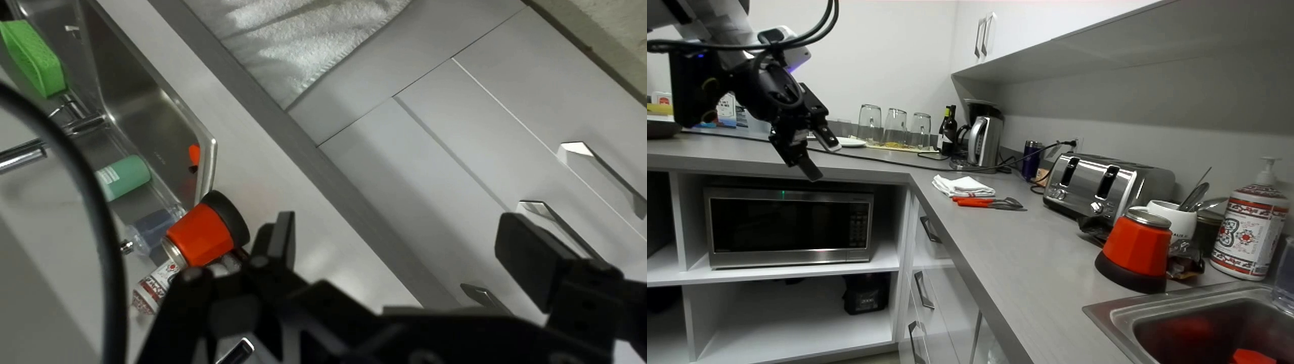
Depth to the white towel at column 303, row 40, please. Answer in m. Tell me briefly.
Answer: Roughly 0.672 metres.
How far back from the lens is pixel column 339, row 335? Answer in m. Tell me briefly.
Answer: Depth: 0.082 metres.
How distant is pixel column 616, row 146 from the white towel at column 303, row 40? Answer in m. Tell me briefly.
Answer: Somewhere around 0.576 metres.
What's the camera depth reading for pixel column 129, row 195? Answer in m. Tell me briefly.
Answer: Roughly 1.035 metres from the viewpoint.
